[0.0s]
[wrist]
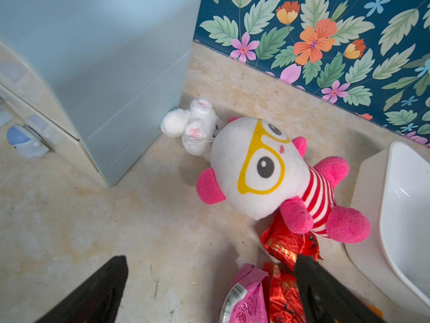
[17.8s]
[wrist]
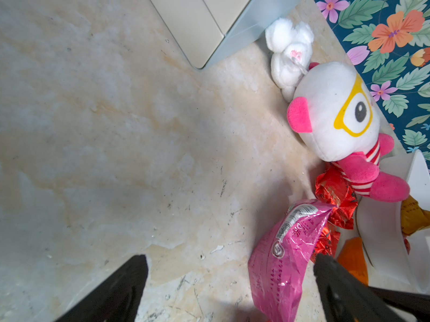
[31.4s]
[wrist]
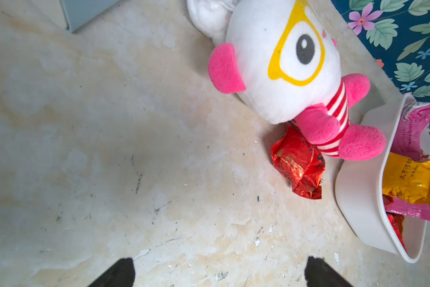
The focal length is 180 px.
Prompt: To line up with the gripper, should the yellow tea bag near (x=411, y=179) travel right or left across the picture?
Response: left

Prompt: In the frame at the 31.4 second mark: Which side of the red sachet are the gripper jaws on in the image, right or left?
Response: left

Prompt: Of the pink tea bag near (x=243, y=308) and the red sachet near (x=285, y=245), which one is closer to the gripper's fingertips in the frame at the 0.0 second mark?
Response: the pink tea bag

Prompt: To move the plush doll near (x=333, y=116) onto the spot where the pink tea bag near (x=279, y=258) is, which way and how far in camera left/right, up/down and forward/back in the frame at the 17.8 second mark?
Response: left 6.4 cm, down 12.6 cm and back 2.8 cm

